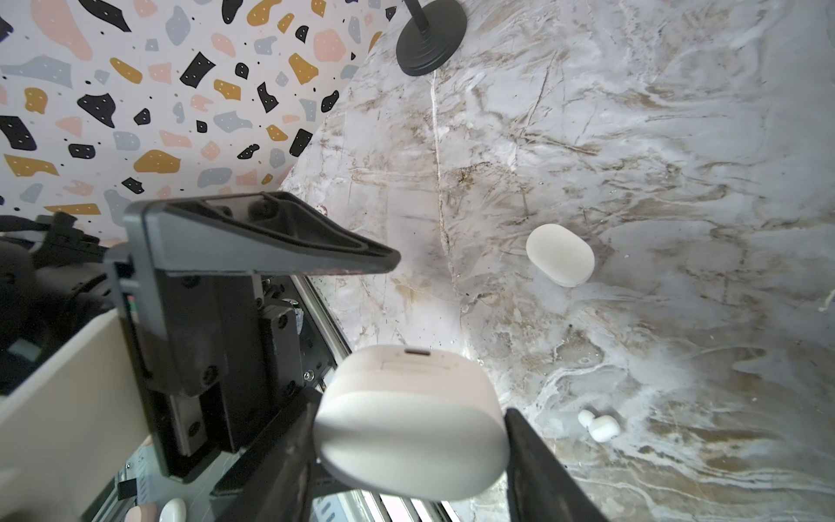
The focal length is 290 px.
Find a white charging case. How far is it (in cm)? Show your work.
Pixel: (407, 388)
Endpoints: (319, 408), (507, 436)
Apparent size = √((507 − 319)² + (436 − 408)²) = 190 px
Actual size ≈ 5.5 cm
Depth = focal length × actual size / apparent size = 290 × 5.5 / 190 = 8.4 cm
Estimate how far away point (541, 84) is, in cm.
34.0
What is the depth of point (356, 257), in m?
0.108
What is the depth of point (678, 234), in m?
0.241
